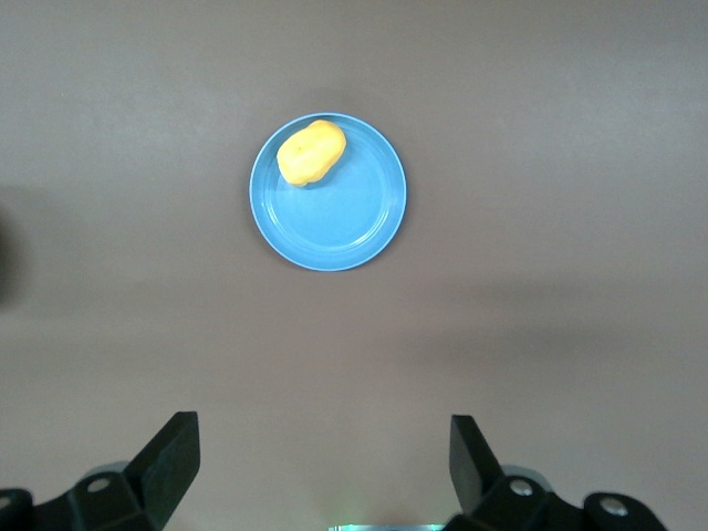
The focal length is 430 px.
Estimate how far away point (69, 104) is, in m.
0.542
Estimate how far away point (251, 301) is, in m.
0.590
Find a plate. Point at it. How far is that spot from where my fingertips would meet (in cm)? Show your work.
Where the fingertips would meet: at (328, 423), depth ≈ 16.4 cm
Plate: at (333, 224), depth ≈ 56.7 cm
Ahead = object depth − fingertip depth = 56.7 − 16.4 = 40.3 cm
Right of the fingertips ≈ -2.0 cm
Down from the fingertips ≈ -11.7 cm
Distance = √(ahead² + right² + down²) = √(40.3² + (-2.0)² + (-11.7)²) = 42.0 cm
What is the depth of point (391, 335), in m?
0.601
